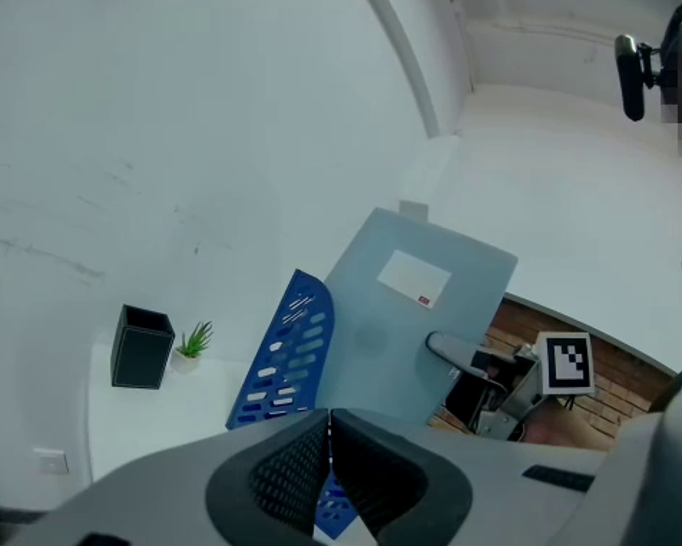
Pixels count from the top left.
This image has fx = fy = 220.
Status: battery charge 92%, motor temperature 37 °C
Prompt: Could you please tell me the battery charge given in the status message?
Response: 92%

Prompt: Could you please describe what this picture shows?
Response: A gripper's dark fingers point towards a blue file holder with slots, beside a pale blue-grey panel, a black open-topped box and a small green potted plant, with a hand and a device bearing a black-and-white square marker at the right.

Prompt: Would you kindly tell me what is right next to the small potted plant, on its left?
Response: A black open-topped box

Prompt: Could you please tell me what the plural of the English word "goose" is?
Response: Geese

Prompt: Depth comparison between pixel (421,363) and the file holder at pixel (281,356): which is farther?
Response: file holder at pixel (281,356)

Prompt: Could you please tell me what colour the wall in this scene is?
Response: White

